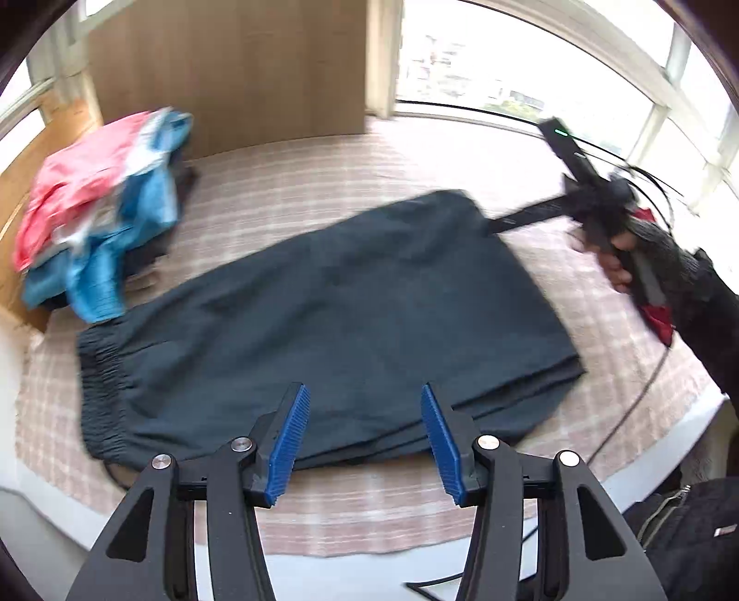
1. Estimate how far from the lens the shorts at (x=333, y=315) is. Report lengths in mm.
257
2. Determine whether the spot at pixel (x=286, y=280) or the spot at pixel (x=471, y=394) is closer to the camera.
spot at pixel (x=471, y=394)
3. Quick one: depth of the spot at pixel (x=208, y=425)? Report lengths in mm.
203
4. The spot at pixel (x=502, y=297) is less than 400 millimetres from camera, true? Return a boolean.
true
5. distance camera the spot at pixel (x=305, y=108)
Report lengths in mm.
425
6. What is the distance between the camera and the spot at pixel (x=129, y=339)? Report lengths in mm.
219
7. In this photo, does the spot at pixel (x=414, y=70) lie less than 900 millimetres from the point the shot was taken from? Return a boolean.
true
